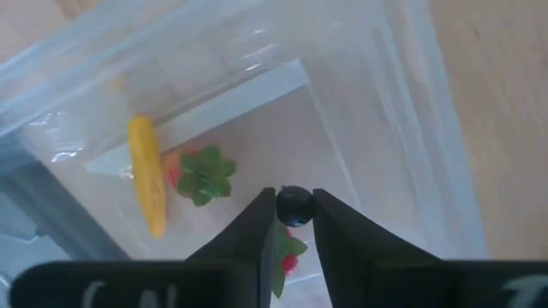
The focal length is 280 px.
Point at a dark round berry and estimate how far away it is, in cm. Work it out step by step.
Position in the image: (295, 205)
Edges: (295, 186), (295, 227)
Span in the image = 227 - 186 = 41 px
Real span ≈ 1.5 cm
Depth = focal length * real span / span in the image = 280 * 1.5 / 41 = 10.2 cm
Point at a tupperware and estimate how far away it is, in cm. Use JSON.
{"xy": [360, 103], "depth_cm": 12.8}
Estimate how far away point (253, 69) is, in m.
0.127
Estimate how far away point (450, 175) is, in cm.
13.7
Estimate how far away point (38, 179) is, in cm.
16.3
